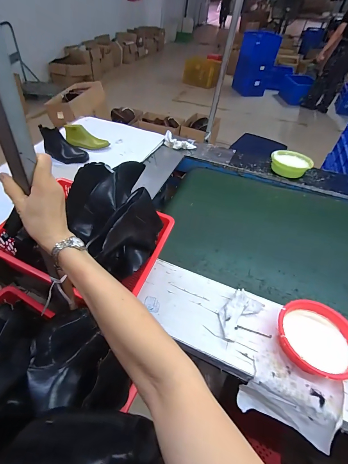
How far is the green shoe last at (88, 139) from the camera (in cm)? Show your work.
Opposite edges: (65, 125), (104, 148)
True span ≈ 24.9 cm
Span in the image = √((104 - 65)² + (148 - 125)²) = 45 px
Focal length ≈ 250 px
Depth = focal length × true span / span in the image = 250 × 24.9 / 45 = 138.3 cm
